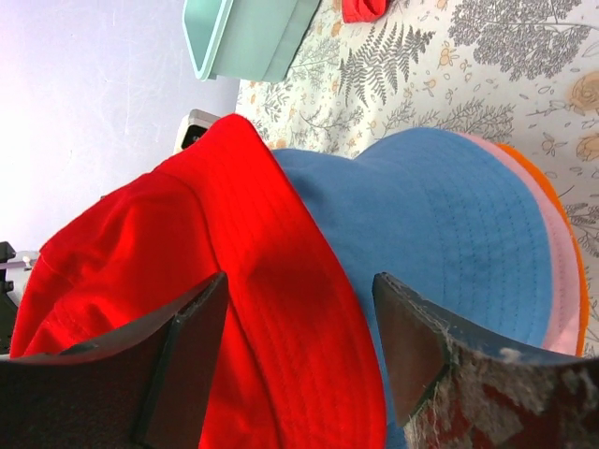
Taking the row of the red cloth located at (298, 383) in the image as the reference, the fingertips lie above it.
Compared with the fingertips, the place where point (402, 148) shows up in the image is higher.
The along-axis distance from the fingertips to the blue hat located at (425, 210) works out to 4.8 cm.
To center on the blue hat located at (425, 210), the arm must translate right.
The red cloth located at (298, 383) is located 4.3 cm from the end effector's fingertips.
